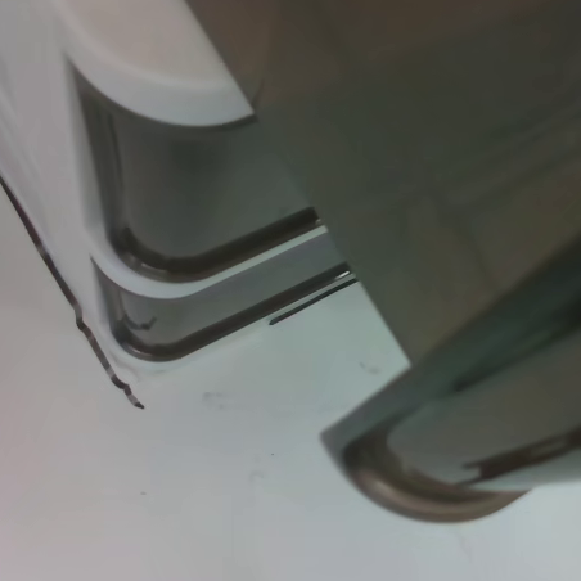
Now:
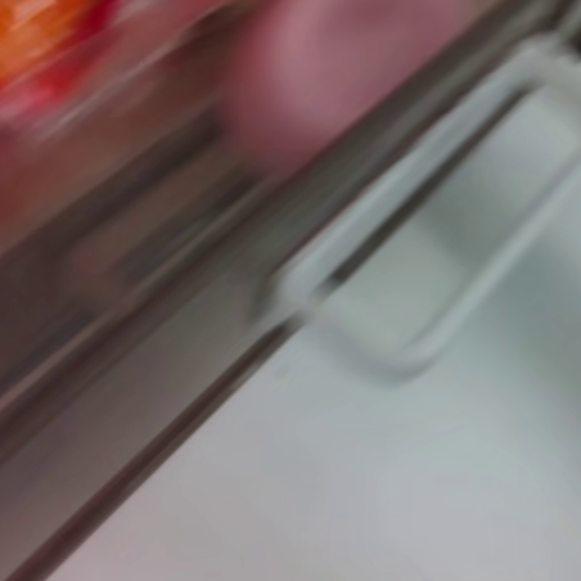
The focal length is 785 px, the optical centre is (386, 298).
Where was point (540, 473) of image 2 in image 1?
out of view
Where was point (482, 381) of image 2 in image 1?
out of view
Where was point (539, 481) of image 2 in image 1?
out of view
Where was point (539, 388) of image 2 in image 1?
out of view
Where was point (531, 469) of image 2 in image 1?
out of view
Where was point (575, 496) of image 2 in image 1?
out of view
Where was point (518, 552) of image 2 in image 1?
out of view
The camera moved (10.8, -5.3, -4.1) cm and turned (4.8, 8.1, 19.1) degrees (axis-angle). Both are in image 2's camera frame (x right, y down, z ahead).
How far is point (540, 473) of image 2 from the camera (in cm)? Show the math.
In image 1: out of view, so can't triangulate
Depth by eye ≈ 41.3 cm
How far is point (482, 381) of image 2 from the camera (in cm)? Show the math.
In image 1: out of view, so can't triangulate
Depth by eye ≈ 42.6 cm
